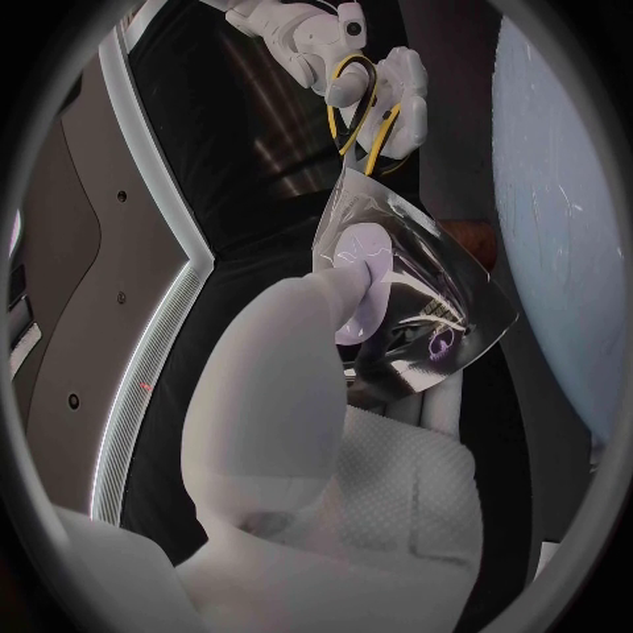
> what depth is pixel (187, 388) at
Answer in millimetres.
856
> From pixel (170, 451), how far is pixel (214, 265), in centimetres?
130.5
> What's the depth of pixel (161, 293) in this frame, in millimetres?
1055
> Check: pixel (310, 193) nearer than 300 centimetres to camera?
yes
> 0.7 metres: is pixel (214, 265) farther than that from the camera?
yes
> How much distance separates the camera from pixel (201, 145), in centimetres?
88.1
